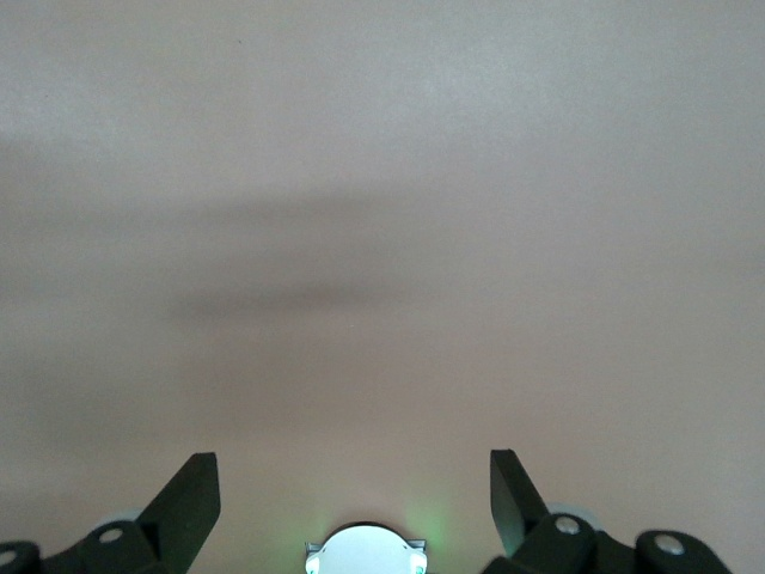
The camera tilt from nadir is 18°.
